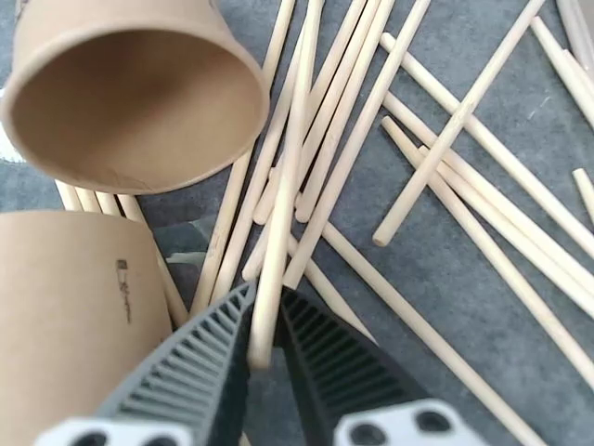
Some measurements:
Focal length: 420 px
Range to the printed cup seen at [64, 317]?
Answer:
Approx. 8.9 centimetres
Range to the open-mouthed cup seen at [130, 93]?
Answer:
Approx. 16.7 centimetres
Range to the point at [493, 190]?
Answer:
Approx. 15.9 centimetres
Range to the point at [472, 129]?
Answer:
Approx. 17.2 centimetres
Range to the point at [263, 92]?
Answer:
Approx. 13.0 centimetres
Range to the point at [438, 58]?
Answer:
Approx. 18.4 centimetres
